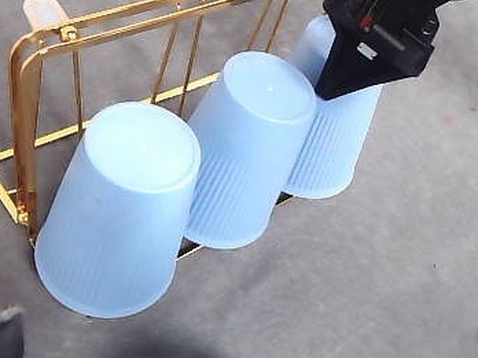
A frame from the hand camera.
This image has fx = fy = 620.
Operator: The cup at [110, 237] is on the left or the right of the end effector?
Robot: left
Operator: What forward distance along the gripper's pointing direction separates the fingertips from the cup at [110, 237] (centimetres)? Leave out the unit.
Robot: 17.3
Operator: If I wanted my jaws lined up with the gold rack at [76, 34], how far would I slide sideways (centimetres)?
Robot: 8.6 to the left
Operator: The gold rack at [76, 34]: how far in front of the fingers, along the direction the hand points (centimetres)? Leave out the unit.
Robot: 19.3
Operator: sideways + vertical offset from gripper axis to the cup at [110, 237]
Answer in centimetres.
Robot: 7.3 to the left, 6.7 down
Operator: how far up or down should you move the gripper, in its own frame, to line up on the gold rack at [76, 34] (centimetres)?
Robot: 2.9 up
